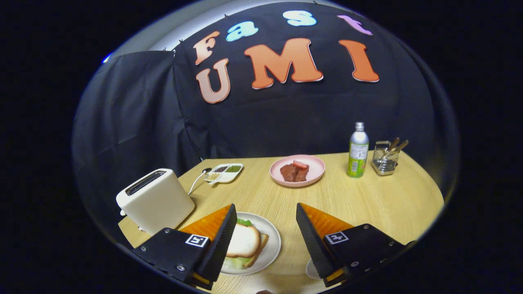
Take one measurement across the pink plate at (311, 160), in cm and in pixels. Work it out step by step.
Real size ≈ 20.5 cm
Opposite edges: (269, 171), (324, 171)
Size in pixels = 324 − 269 = 55 px
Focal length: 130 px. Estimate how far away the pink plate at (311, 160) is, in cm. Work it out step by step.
Depth = focal length × real size ÷ size in pixels = 130 × 20.5 ÷ 55 = 48.5 cm
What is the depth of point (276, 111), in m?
0.659
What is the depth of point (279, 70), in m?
0.540
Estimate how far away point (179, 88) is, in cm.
86.0
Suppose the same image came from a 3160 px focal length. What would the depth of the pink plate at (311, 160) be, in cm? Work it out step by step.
Depth = focal length × real size ÷ size in pixels = 3160 × 20.5 ÷ 55 = 1177.8 cm
